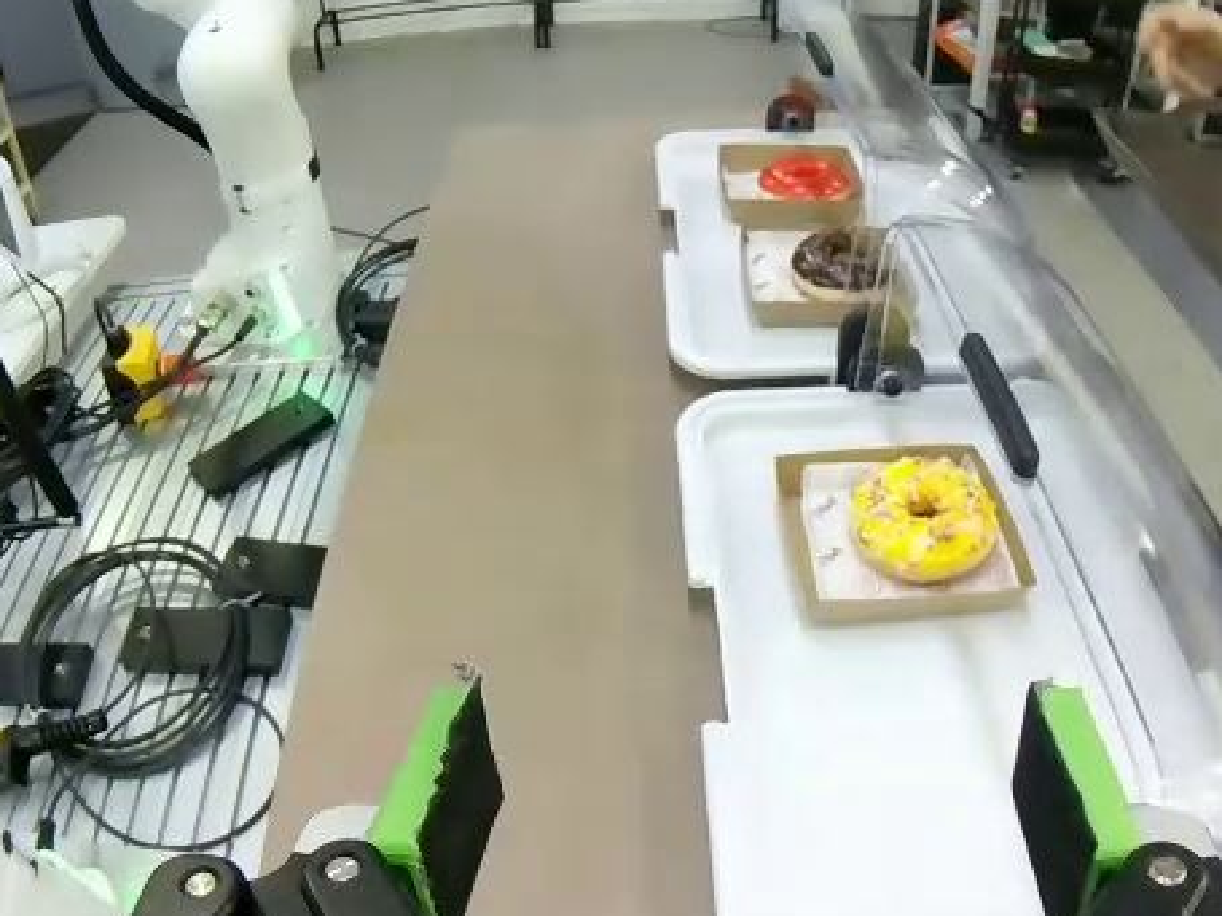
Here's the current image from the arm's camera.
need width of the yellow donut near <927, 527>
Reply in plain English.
Side to side, the width of the yellow donut near <927, 527> is about 9.1 centimeters.
